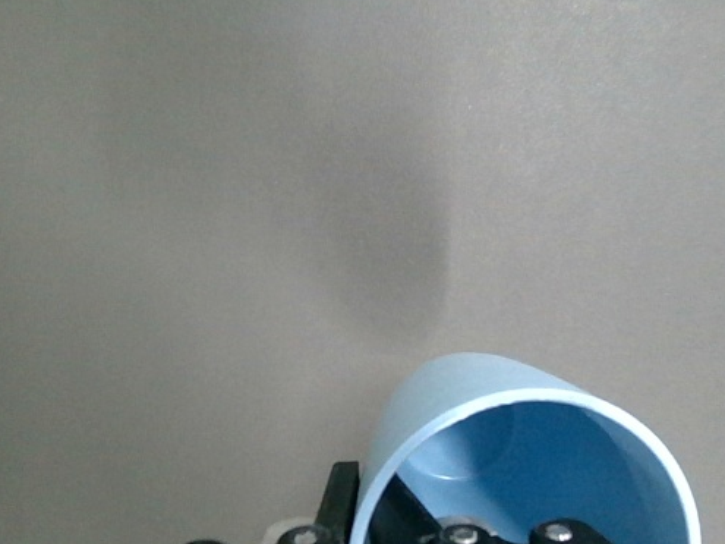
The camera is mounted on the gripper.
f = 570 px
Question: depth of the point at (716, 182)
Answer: 294 mm

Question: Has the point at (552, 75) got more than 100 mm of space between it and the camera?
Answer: yes

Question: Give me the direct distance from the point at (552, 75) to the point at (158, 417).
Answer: 278 mm

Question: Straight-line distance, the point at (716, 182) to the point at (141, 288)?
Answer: 314 mm

